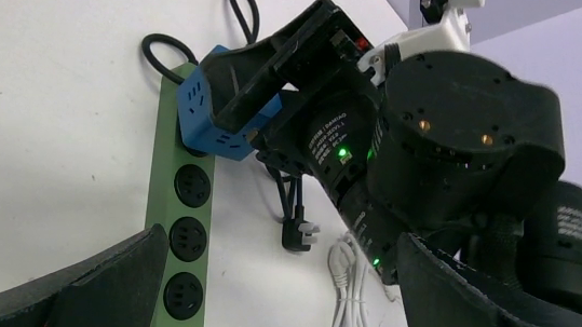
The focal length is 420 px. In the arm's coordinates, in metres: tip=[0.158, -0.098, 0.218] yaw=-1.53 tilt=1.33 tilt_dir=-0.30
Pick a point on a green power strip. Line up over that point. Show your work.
Green power strip: pixel (180, 203)
Where the gripper would land: (25, 267)
Error right in the picture ≈ 0.095 m
Error up in the picture ≈ 0.058 m
Picture right, in the arm's axes = (cos(yaw), sin(yaw)) = (cos(-1.53), sin(-1.53)) = (0.041, -0.999)
Picture up, in the arm's axes = (-sin(yaw), cos(yaw)) = (0.999, 0.041)
Move = error right · picture right + error up · picture up = 0.095 · (0.041, -0.999) + 0.058 · (0.999, 0.041) = (0.062, -0.093) m
Goal = tip + move = (0.158, -0.098) + (0.062, -0.093) = (0.220, -0.191) m
Distance to move = √(0.062² + (-0.093)²) = 0.112 m
Lined up before moving (within 0.02 m)? 0.112 ≥ 0.02, so no
